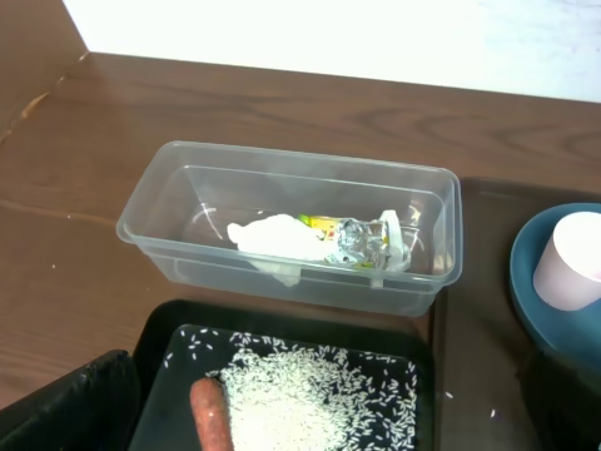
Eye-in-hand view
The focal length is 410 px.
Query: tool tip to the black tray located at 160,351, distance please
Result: 13.9 inches
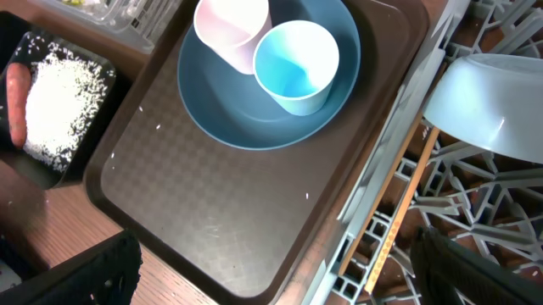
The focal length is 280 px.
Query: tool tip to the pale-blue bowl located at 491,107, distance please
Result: 7.2 inches
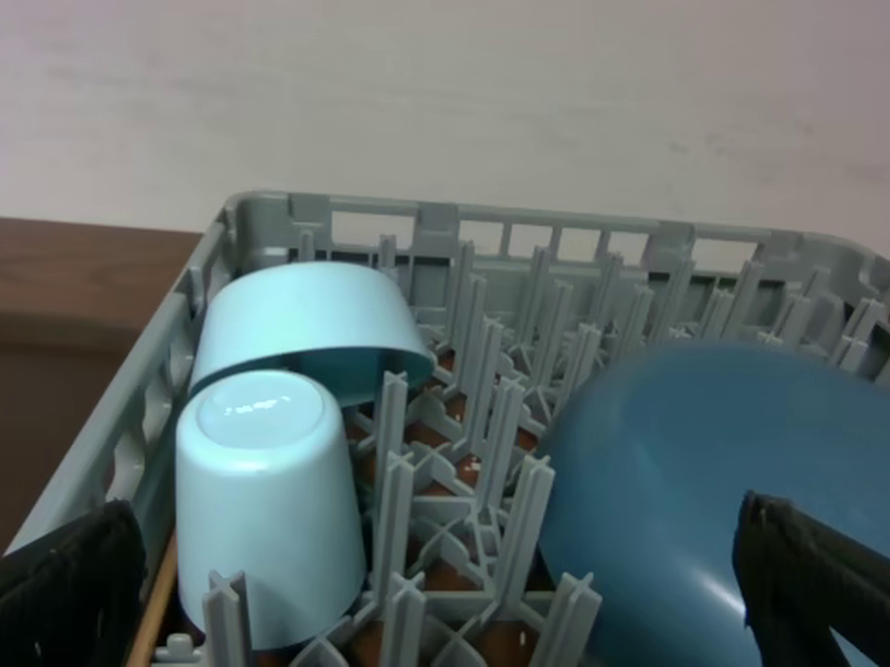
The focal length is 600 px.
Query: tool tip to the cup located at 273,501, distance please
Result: 4.5 inches
